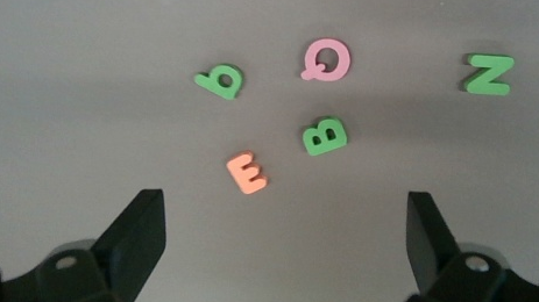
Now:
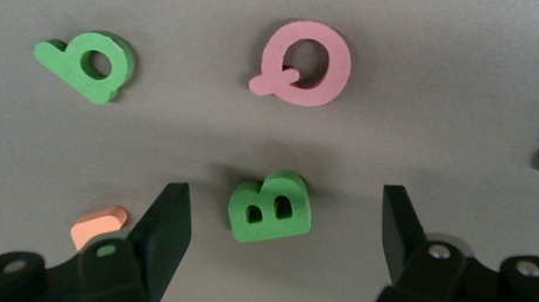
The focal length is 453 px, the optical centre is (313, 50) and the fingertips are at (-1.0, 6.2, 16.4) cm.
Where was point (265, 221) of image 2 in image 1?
[323, 142]
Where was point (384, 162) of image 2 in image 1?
[379, 101]
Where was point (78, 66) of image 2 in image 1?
[216, 83]
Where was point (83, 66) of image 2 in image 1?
[218, 82]
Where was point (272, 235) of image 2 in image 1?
[328, 149]
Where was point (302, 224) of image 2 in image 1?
[342, 141]
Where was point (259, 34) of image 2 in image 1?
[300, 49]
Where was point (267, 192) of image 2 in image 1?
[321, 127]
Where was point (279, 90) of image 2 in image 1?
[316, 75]
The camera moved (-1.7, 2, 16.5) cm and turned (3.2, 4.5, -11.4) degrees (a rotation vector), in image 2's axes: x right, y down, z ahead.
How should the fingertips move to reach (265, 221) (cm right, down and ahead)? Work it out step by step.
Same point in image 1: (323, 142)
Lens distortion: small
Without the rotation = (323, 142) rotated by (-3.2, -4.5, 11.4) degrees = (266, 165)
Shift in y = 165 - 221 = -56 px
Pixels from centre = 165 - 50 = 115 px
Depth = (focal length * move down - pixels from centre * move ahead) / shift = (453 * 2 - 115 * 16.5) / (-56) = (906 - 1897.5) / (-56) = -991.5 / (-56) = 17.7 cm
Right of the camera = (x - centre x) * depth / focal length = (265 - 313) * 17.7 / 453 = -1.9 cm
Down from the camera = (y - centre y) * depth / focal length = (221 - 50) * 17.7 / 453 = 6.7 cm
Offset = (right, down, depth) - fingertips = (-1.9, 6.7, 17.7) - (-1.0, 6.2, 16.4) = (-0.9, 0.5, 1.3) cm
Between the fingers? maybe
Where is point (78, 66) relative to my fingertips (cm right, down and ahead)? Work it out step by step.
Same point in image 1: (216, 83)
Lens distortion: small
Without the rotation = (216, 83) rotated by (-3.2, -4.5, 11.4) degrees = (170, 85)
Shift in x = 170 - 78 = 92 px
Pixels from centre = 170 - 313 = -143 px
Depth = (focal length * move right - pixels from centre * move ahead) / shift = (453 * (-1.7) - (-143) * 16.5) / 92 = (-770.1 - (-2359.5)) / 92 = 1589.4 / 92 = 17.3 cm
Right of the camera = (x - centre x) * depth / focal length = (78 - 313) * 17.3 / 453 = -9.0 cm
Down from the camera = (y - centre y) * depth / focal length = (66 - 50) * 17.3 / 453 = 0.6 cm
Offset = (right, down, depth) - fingertips = (-9.0, 0.6, 17.3) - (-1.0, 6.2, 16.4) = (-8.0, -5.6, 0.9) cm
Between the fingers? no
